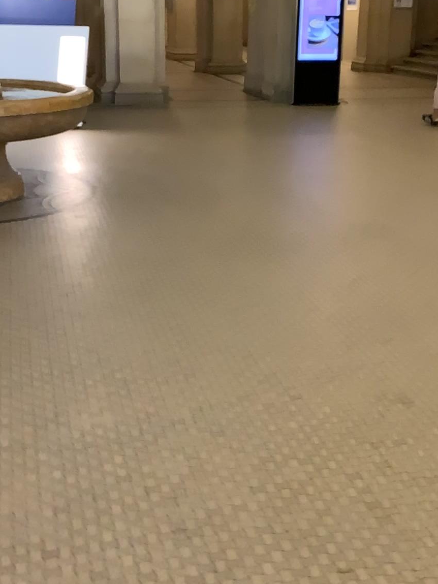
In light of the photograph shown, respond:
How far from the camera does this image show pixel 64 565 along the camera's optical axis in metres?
2.26

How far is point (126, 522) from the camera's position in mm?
2436

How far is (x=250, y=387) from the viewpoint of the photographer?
10.7 feet

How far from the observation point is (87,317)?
12.9ft

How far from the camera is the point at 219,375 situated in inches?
132

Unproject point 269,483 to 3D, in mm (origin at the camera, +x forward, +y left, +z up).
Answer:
(2625, -158, -591)

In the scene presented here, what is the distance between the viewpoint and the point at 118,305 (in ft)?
13.4

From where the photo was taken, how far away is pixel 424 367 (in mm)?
3425

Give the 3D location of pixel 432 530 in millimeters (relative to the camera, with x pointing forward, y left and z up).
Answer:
(2408, -606, -673)

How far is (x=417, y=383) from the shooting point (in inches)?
130

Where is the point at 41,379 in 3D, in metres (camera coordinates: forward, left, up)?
(3.31, 0.70, -0.34)

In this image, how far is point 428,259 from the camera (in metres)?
4.80
